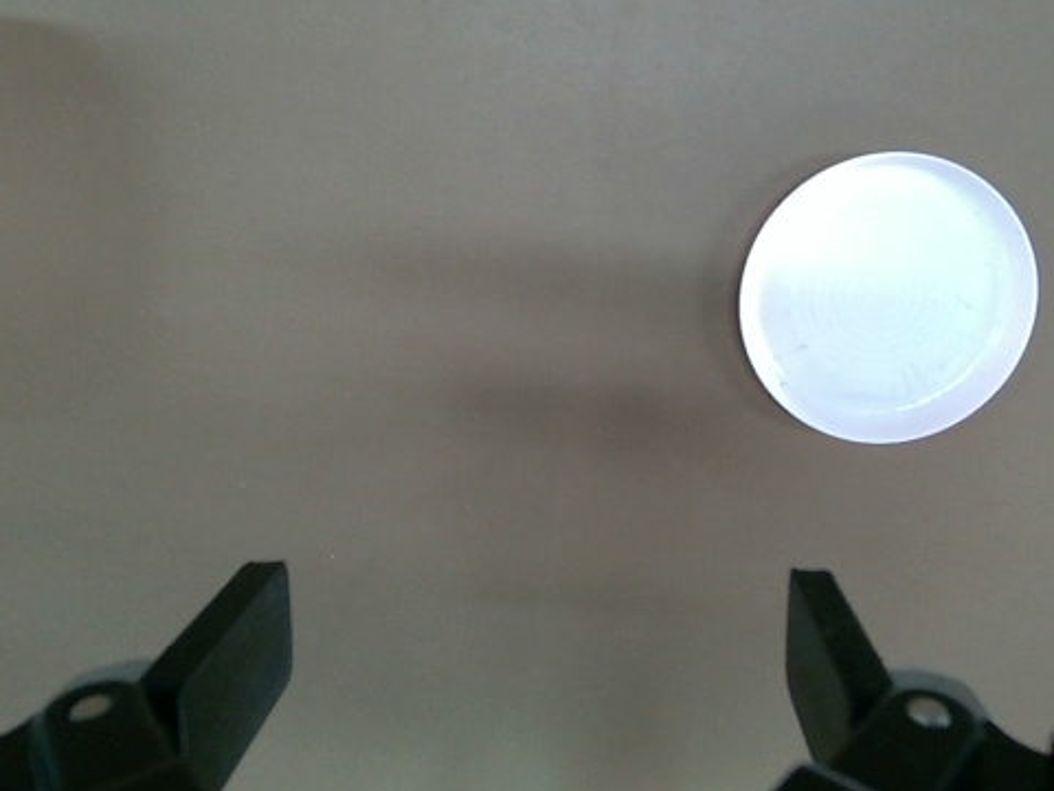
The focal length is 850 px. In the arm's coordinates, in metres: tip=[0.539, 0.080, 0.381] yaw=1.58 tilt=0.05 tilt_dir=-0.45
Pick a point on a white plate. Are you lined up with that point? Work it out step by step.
White plate: at (888, 293)
Going straight down, the gripper lands at: (593, 276)
Error right in the image ≈ 0.188 m
Error up in the image ≈ -0.013 m
Image right, in the arm's axes = (cos(yaw), sin(yaw)) = (cos(1.58), sin(1.58)) = (-0.009, 1.000)
Image up, in the arm's axes = (-sin(yaw), cos(yaw)) = (-1.000, -0.009)
Move = error right * image right + error up * image up = 0.188 * (-0.009, 1.000) + (-0.013) * (-1.000, -0.009) = (0.011, 0.188) m
Goal = tip + move = (0.539, 0.080) + (0.011, 0.188) = (0.550, 0.268) m
Length of the move = sqrt(0.011^2 + 0.188^2) = 0.188 m
Lined up (within 0.02 m)? 0.188 >= 0.02, so no
